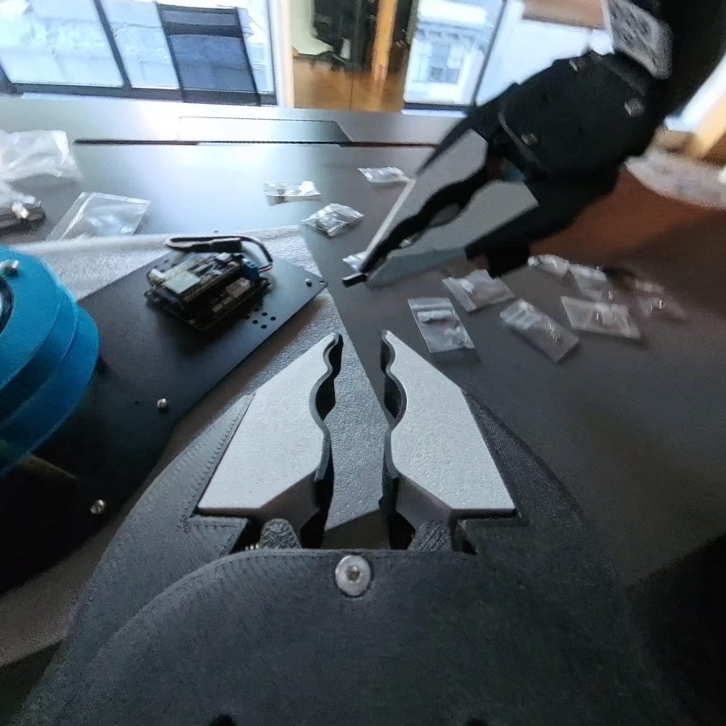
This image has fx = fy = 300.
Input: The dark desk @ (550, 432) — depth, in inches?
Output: around 8 in
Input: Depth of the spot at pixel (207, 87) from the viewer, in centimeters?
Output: around 177 cm
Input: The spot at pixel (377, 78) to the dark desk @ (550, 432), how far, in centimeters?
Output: around 323 cm
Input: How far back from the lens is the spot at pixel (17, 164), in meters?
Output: around 0.32 m
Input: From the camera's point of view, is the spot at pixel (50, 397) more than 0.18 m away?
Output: no
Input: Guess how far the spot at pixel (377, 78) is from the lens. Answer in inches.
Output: around 96 in
